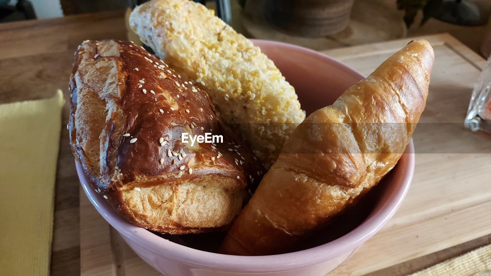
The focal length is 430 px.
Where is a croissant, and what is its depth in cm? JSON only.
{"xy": [336, 155], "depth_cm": 22.9}
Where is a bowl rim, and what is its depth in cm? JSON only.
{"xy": [264, 260], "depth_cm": 21.7}
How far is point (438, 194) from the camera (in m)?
0.333
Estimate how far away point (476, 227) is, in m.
0.311
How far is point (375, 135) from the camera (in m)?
0.238
